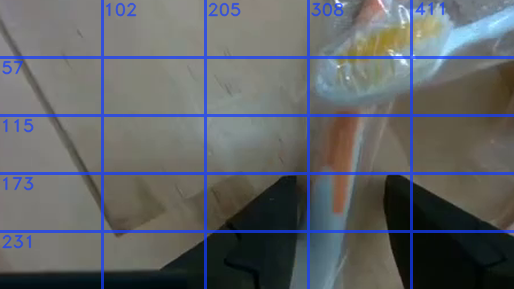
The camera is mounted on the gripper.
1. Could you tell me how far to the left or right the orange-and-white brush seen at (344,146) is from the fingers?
left 0.1 inches
